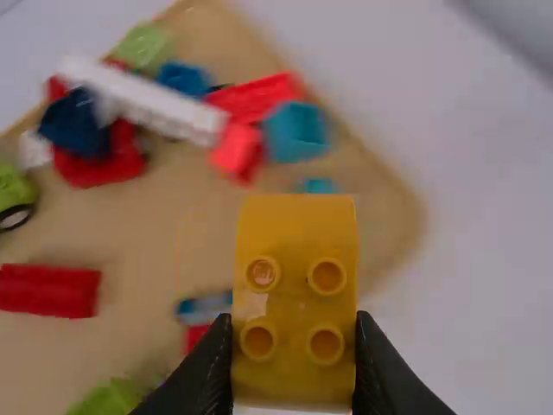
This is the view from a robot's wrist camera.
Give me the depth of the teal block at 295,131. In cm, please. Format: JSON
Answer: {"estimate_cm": 22.1}
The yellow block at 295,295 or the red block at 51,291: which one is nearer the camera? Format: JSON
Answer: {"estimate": "yellow block"}
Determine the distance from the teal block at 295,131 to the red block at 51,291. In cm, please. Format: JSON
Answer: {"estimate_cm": 19.2}
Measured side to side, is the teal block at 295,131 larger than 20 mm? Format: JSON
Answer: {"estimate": true}
